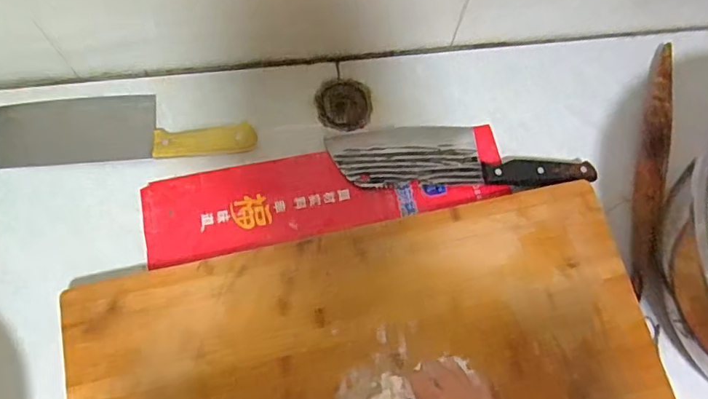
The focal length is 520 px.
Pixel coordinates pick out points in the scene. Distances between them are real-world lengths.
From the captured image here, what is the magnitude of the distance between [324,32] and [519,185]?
0.974ft

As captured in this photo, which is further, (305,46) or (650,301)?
(305,46)

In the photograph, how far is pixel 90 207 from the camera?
0.564 metres

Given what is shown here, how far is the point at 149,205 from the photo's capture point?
1.853 feet

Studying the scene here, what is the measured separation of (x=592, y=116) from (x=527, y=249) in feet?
0.720

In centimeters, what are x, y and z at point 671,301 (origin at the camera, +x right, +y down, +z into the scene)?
(32.5, 10.5, 53.2)

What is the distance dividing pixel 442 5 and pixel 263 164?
294 mm

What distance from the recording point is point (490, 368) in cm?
51.4

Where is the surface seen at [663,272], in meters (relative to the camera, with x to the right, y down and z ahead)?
(0.320, 0.076, 0.538)

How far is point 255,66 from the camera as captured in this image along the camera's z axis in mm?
647

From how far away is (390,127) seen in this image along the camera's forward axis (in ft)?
2.046

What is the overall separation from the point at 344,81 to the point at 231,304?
288 millimetres

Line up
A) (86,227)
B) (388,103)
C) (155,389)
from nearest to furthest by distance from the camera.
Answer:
(155,389), (86,227), (388,103)

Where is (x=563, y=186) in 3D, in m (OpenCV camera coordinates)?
(0.232, -0.015, 0.578)

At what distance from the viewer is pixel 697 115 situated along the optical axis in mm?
635

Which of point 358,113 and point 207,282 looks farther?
point 358,113

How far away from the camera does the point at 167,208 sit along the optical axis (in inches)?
22.15

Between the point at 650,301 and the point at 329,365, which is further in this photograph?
the point at 650,301

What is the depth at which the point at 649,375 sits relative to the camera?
0.518 m

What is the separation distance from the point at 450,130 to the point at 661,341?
33.0 centimetres

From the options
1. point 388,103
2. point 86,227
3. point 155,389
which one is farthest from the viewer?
point 388,103

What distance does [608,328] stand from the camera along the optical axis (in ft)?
1.733

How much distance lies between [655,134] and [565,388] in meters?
0.317
